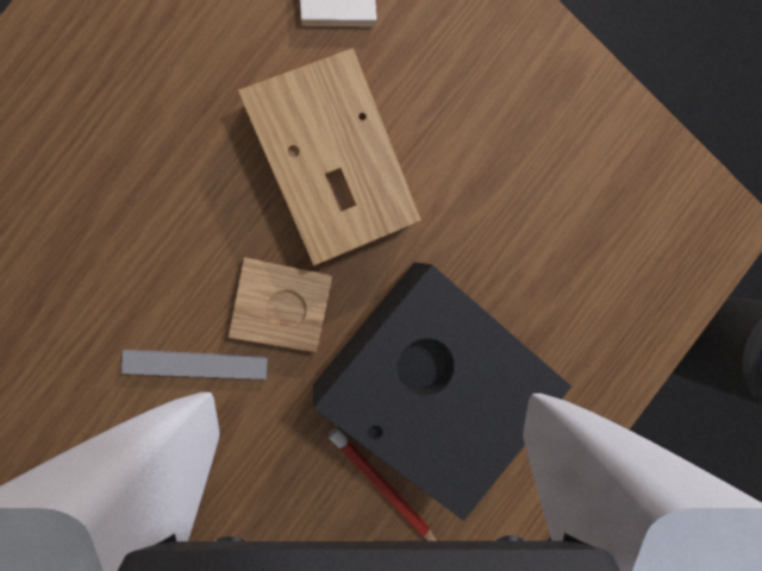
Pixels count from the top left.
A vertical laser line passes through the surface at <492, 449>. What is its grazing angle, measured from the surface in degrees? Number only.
90
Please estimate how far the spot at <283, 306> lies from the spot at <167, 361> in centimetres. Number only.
9
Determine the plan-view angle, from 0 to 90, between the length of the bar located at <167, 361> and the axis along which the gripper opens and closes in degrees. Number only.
4
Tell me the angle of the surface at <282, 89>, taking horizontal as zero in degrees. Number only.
0
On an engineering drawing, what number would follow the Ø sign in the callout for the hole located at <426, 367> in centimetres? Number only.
4
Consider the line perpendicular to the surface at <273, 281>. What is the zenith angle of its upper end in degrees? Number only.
0
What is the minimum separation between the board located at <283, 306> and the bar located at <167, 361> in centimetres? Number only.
1
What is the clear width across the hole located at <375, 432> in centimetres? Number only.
1
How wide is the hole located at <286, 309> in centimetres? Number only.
3
